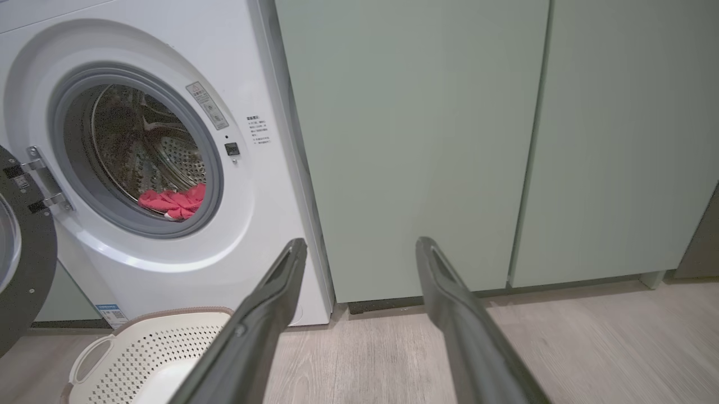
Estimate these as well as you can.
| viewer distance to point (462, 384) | 7 centimetres |
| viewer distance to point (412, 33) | 43 centimetres |
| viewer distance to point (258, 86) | 45 centimetres |
